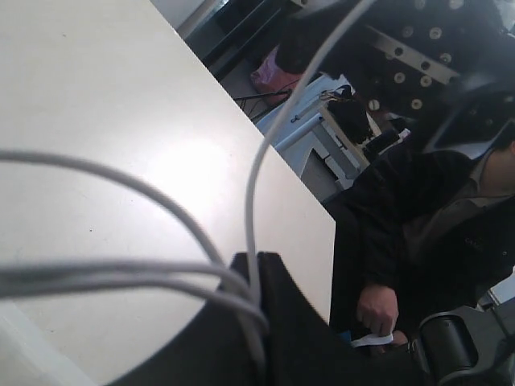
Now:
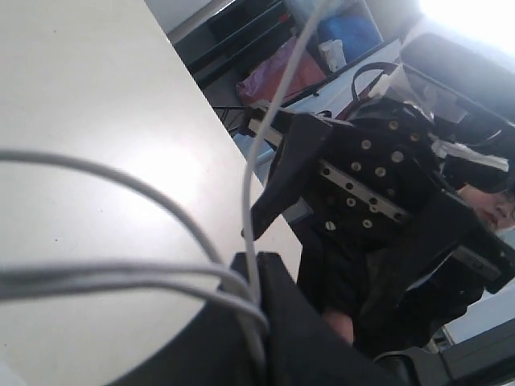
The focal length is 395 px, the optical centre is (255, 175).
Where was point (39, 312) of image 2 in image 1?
[82, 300]
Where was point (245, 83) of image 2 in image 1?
[259, 71]
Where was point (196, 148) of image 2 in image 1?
[217, 134]
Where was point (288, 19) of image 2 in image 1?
out of view
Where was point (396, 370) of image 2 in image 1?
[445, 331]
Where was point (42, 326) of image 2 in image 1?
[87, 312]
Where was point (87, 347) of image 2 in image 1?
[133, 330]
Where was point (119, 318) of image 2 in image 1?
[161, 301]
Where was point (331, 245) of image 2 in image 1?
[365, 219]
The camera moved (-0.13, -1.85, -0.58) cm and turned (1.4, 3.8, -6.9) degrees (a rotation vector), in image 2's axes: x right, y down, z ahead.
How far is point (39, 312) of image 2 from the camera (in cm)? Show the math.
In image 1: (82, 300)
Lens distortion: small
Corrected for the turn = (82, 300) rotated by (-1.4, -3.8, 6.9) degrees = (33, 291)
Shift in y = 291 - 312 = -21 px
Pixels from centre = 291 - 175 = 116 px
Depth = (focal length * move down - pixels from centre * move ahead) / shift = (395 * (-1.85) - 116 * (-0.58)) / (-21) = (-730.75 - (-67.28)) / (-21) = -663.47 / (-21) = 31.6 cm
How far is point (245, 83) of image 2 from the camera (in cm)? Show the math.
In image 1: (259, 71)
Lens distortion: small
Corrected for the turn = (259, 71) rotated by (-1.4, -3.8, 6.9) degrees = (245, 81)
Shift in y = 81 - 83 = -2 px, too small to triangulate
Estimated depth ~ 360.4 cm
